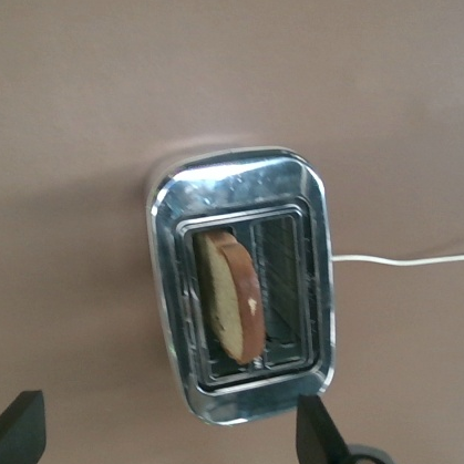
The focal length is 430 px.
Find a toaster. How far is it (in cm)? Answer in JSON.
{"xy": [240, 179], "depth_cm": 35.1}
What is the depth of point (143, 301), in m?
0.55
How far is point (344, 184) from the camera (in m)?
0.56
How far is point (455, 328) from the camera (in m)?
0.64
